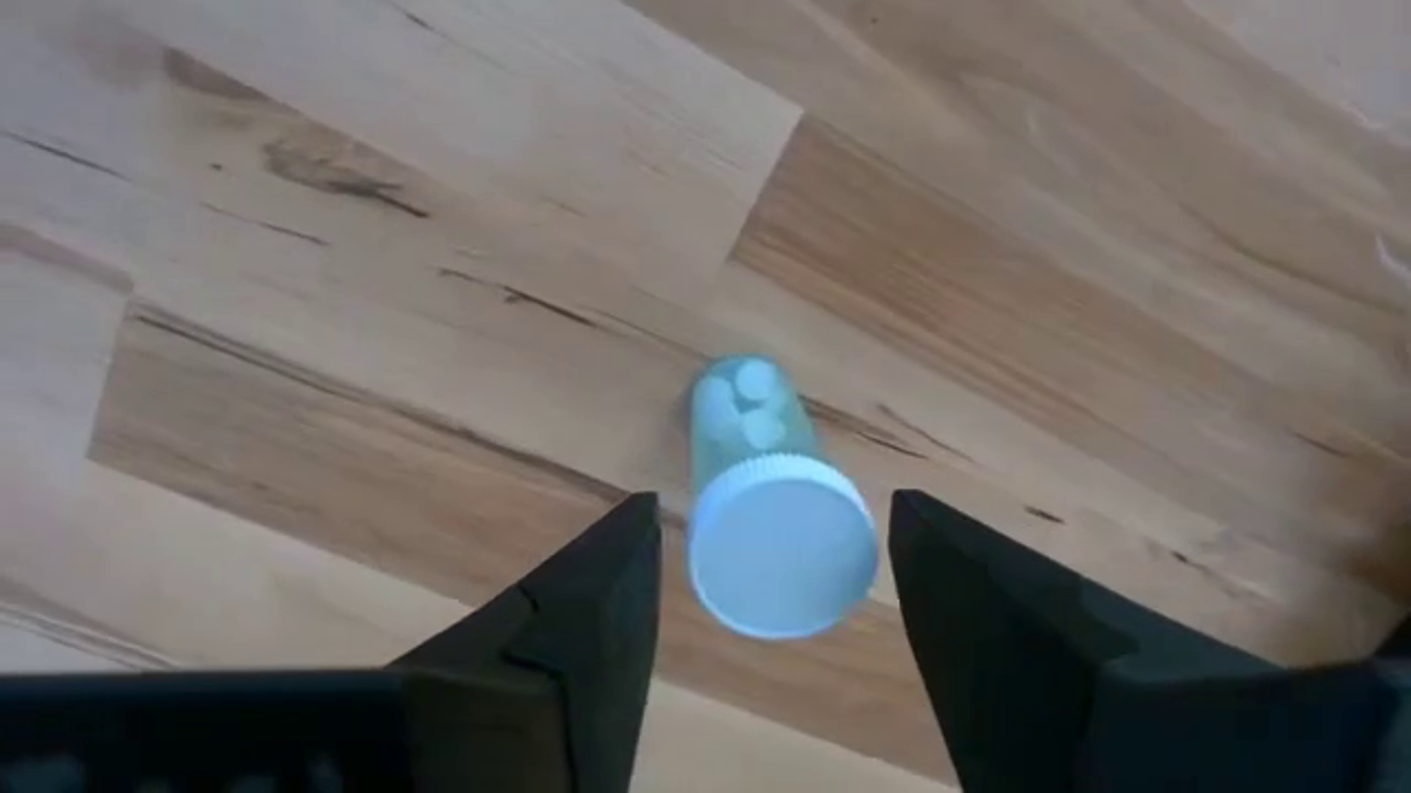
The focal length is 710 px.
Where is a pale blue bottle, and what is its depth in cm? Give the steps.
Location: (768, 512)
Edge pixels: (693, 497), (863, 497)
Size in pixels = 863 − 693 = 170 px
Actual size ≈ 2.3 cm
Distance from the camera = focal length × actual size / size in pixels = 710 × 2.3 / 170 = 9.6 cm
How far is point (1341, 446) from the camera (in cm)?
17.0
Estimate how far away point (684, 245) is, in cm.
14.5
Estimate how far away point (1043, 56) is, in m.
0.137
